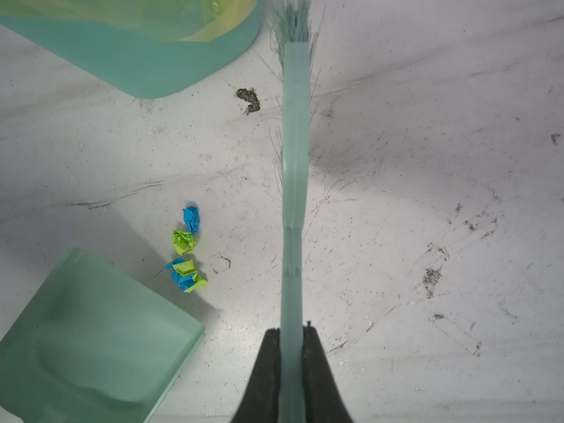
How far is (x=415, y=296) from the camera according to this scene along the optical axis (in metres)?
0.232

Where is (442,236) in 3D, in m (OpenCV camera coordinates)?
(0.157, 0.022, 0.229)

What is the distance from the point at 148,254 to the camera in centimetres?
27.1

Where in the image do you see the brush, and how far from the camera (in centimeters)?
[294,146], 8.6 centimeters

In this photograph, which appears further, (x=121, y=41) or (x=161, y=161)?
(x=161, y=161)

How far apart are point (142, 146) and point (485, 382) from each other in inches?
16.43

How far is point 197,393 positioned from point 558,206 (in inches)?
15.70

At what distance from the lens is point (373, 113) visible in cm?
24.0

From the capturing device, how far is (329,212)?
0.244 m

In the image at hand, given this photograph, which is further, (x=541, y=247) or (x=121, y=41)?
(x=541, y=247)

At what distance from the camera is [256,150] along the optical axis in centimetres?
25.6

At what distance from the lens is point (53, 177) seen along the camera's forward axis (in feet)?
0.950

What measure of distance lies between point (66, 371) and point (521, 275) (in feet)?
1.430

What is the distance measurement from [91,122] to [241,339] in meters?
0.290

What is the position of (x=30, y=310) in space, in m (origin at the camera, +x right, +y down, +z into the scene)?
(-0.219, 0.080, 0.215)

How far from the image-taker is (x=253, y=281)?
254 mm

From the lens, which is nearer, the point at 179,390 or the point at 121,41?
the point at 121,41

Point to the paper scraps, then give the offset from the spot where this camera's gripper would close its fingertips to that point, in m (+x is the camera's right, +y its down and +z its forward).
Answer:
(185, 249), offset (-0.104, -0.011, 0.162)

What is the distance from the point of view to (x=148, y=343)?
0.767ft
